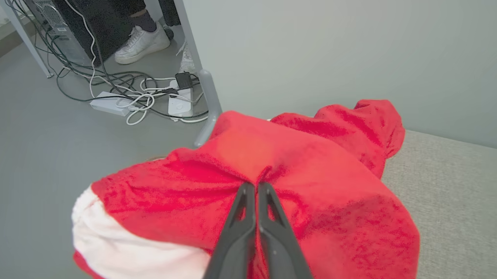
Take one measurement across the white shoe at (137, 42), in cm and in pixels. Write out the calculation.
Actual size ≈ 26.6 cm
Edges: (115, 52), (164, 31)
Size in the image = √((164 − 115)² + (52 − 31)²) = 53 px
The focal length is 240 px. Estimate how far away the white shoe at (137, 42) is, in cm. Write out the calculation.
Distance = focal length × actual size ÷ size in the image = 240 × 26.6 ÷ 53 = 120.5 cm
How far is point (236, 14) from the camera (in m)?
0.511
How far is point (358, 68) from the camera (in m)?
0.509
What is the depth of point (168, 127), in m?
0.851
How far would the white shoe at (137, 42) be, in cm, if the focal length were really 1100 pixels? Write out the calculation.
Distance = focal length × actual size ÷ size in the image = 1100 × 26.6 ÷ 53 = 552.1 cm
